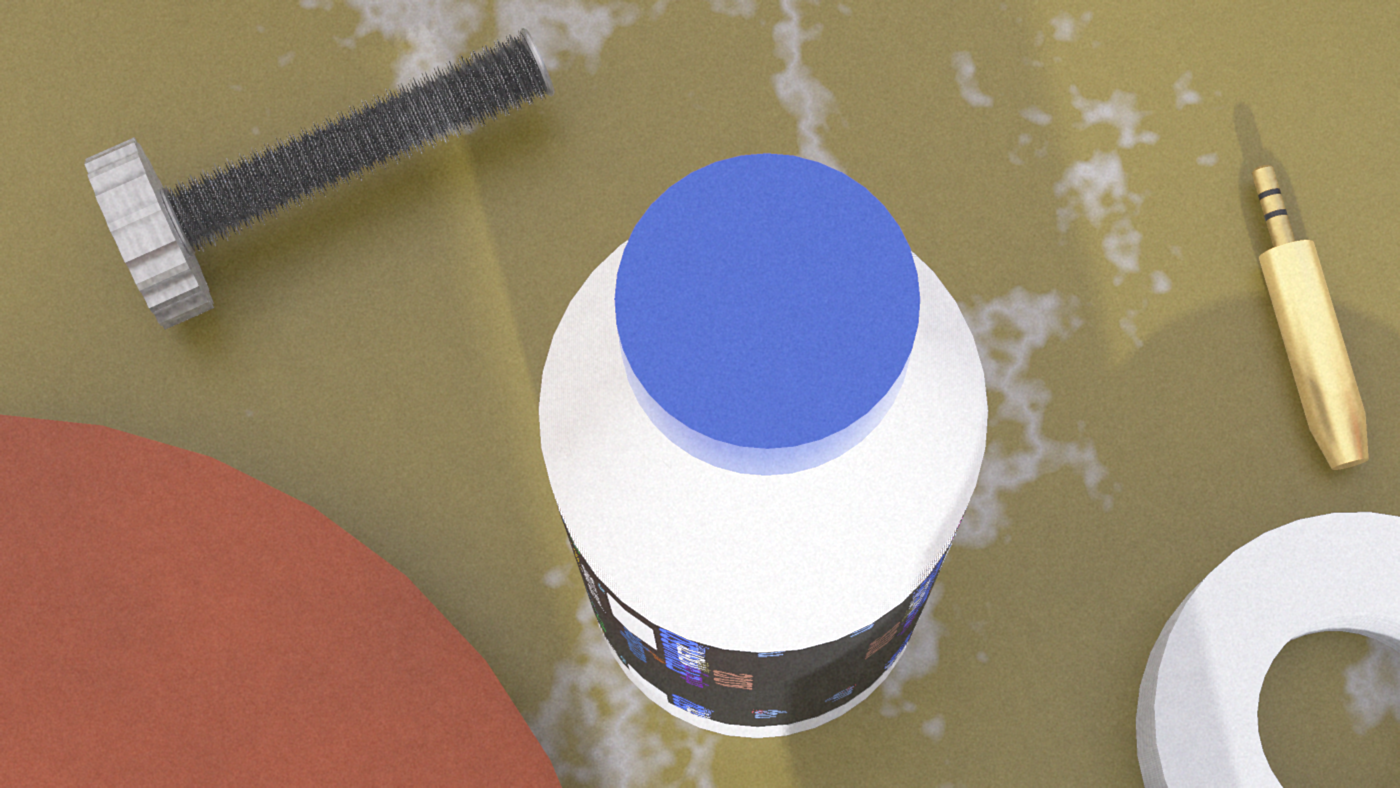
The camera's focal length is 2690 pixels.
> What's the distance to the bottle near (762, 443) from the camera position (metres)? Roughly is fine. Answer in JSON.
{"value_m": 0.26}
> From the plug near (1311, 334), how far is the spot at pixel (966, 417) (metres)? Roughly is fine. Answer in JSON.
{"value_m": 0.13}
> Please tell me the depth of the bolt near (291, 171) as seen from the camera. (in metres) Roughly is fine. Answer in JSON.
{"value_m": 0.41}
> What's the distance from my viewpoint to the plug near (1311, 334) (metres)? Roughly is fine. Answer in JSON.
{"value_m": 0.42}
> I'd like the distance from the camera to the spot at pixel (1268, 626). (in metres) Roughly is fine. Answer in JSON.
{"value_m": 0.39}
